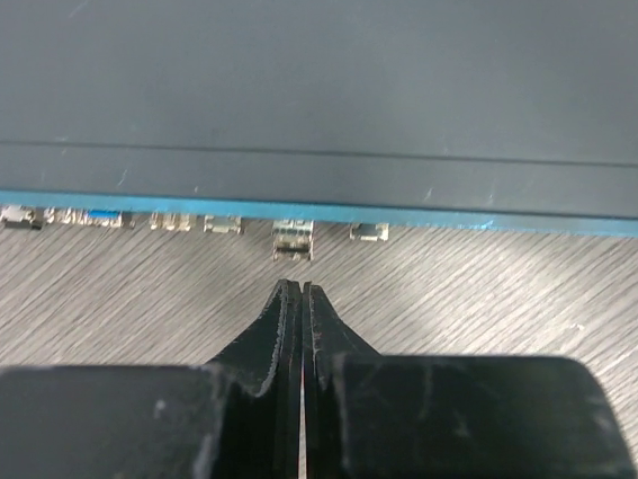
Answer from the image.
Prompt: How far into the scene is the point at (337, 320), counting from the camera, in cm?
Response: The depth is 10.6 cm.

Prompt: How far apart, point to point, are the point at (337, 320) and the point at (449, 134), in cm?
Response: My estimate is 7.0 cm.

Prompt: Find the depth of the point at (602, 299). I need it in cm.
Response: The depth is 17.4 cm.

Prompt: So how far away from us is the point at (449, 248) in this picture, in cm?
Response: About 17.7 cm from the camera.

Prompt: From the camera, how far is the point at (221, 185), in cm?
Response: Around 14.0 cm.

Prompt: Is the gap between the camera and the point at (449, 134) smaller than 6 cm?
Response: nope

